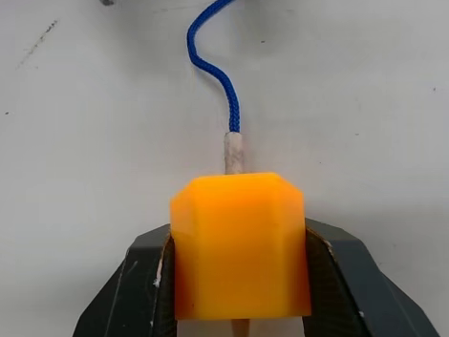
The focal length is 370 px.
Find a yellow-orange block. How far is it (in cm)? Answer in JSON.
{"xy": [238, 224], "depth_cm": 7.8}
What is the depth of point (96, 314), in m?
0.066
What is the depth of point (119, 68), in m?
0.114
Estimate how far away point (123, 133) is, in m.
0.109
